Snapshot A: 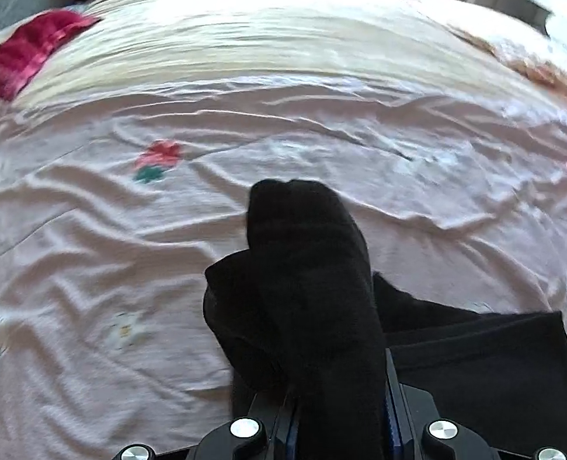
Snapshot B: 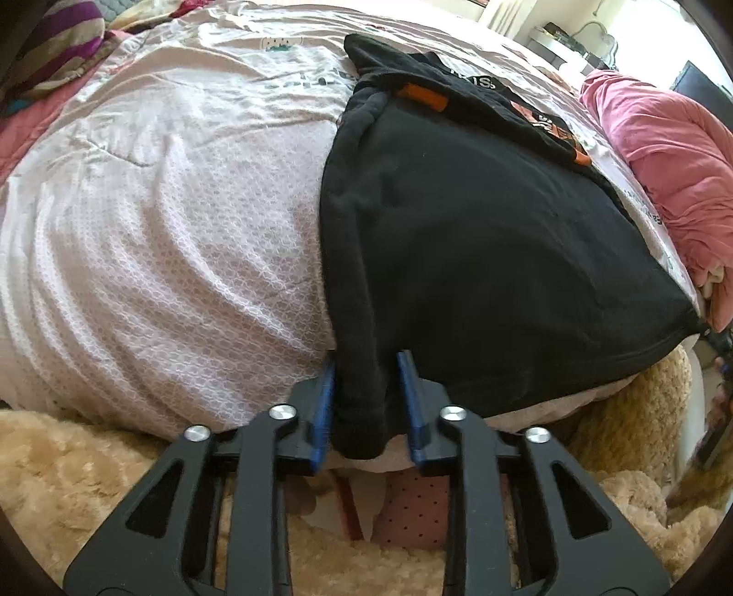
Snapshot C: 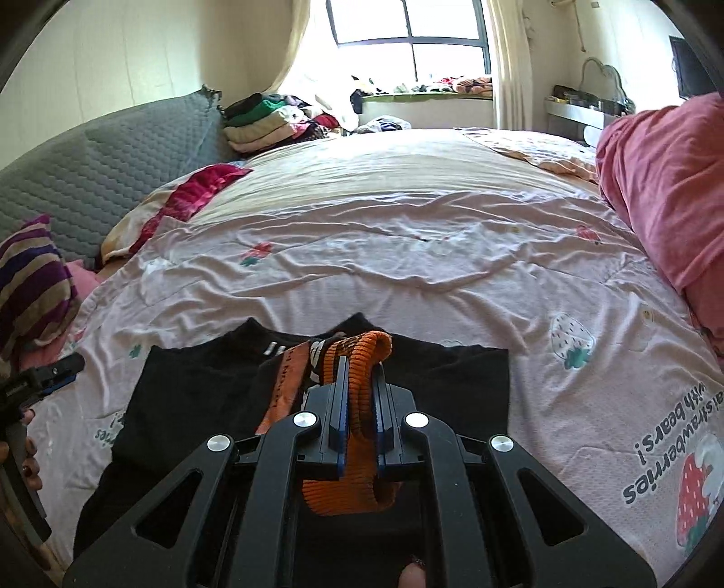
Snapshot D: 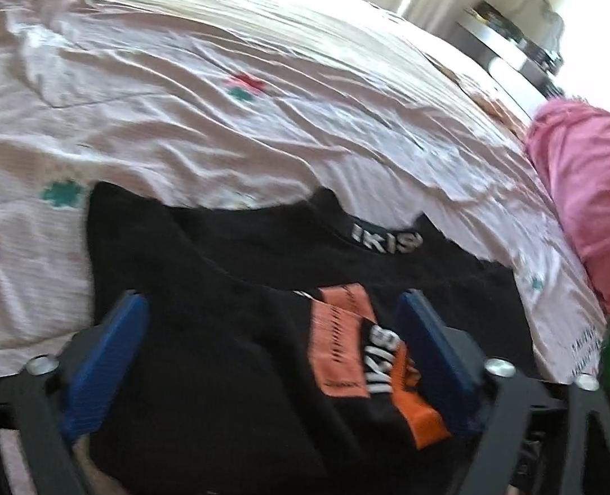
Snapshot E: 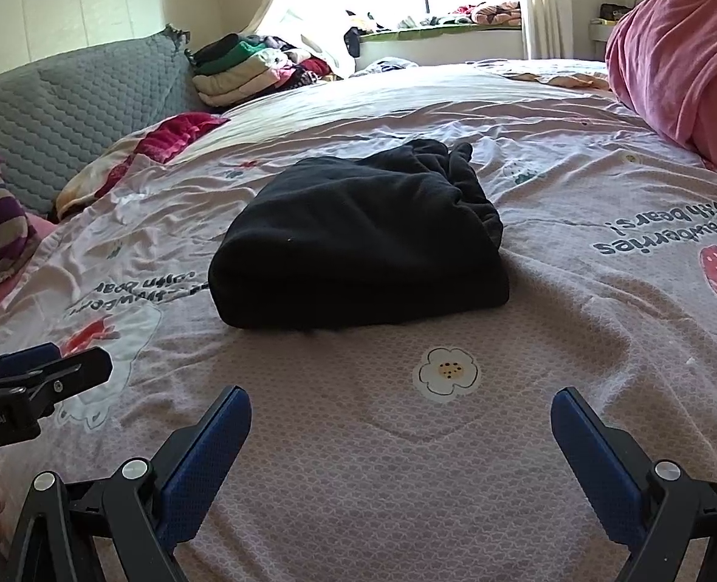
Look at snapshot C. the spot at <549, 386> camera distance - 19.8 centimeters.
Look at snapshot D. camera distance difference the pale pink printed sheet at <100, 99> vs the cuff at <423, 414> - 7.4 centimeters.
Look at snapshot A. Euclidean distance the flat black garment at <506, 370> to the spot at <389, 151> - 28.2 centimeters.
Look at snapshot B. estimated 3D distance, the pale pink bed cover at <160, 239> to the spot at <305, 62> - 28.3 centimeters.
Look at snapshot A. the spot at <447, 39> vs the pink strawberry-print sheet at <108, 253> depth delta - 48.4 centimeters.
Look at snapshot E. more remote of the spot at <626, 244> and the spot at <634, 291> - The spot at <626, 244>.
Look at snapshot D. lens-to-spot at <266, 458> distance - 15.6 centimeters.
